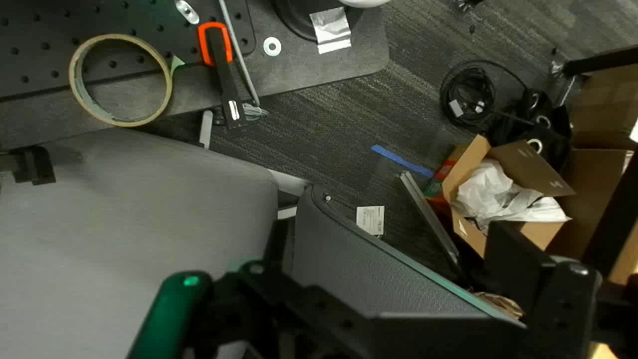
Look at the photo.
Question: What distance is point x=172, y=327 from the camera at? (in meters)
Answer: 0.09m or so.

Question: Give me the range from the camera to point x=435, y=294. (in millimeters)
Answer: That's 320mm.

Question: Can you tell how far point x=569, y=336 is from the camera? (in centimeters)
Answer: Looks like 8cm.

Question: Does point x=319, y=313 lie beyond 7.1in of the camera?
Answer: Nope

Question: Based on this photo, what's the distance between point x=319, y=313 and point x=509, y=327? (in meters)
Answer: Just about 0.05m.

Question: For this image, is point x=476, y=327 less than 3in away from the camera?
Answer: Nope

